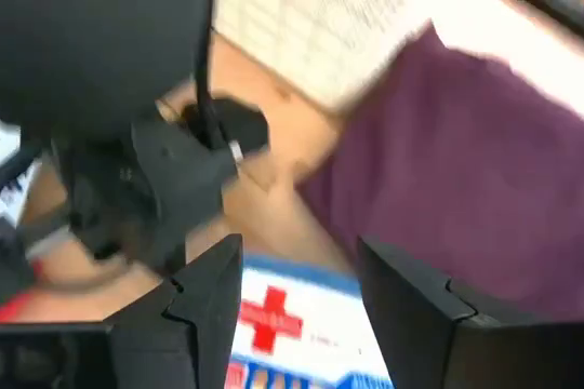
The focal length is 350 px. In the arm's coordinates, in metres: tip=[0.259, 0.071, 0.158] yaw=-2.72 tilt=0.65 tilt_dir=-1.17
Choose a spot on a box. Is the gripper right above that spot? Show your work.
Box: at (276, 318)
Going straight down, the gripper lands at: (285, 281)
Error right in the image ≈ -0.007 m
Error up in the image ≈ -0.025 m
Image right, in the arm's axes = (cos(yaw), sin(yaw)) = (cos(-2.72), sin(-2.72)) = (-0.912, -0.409)
Image up, in the arm's axes = (-sin(yaw), cos(yaw)) = (0.409, -0.912)
Move = error right × image right + error up × image up = -0.007 × (-0.912, -0.409) + (-0.025) × (0.409, -0.912) = (-0.004, 0.026) m
Target = tip + move = (0.259, 0.071) + (-0.004, 0.026) = (0.255, 0.097) m
Distance to move = √((-0.004)² + 0.026²) = 0.026 m
Lined up (within 0.02 m)? 0.026 ≥ 0.02, so no
